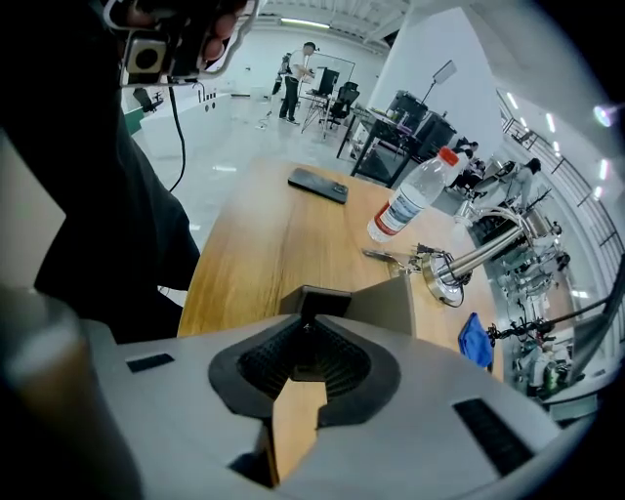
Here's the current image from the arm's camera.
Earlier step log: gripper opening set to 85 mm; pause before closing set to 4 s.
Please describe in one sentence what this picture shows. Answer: A wide-angle view over a gripper shows a wooden table holding several items in a bright, white-walled workspace, with people and equipment in the background.
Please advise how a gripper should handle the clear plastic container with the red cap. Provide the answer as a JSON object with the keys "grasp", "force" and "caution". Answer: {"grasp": "around the middle of the body, from the side", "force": "gentle but secure", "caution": "avoid squeezing hard, as thin plastic may deform, and keep it upright while lifting"}
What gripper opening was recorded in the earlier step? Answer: 85 mm
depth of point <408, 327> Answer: Roughly 76 millimetres from the viewpoint.
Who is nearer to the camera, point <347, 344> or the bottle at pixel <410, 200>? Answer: It looks like point <347, 344> is nearer.
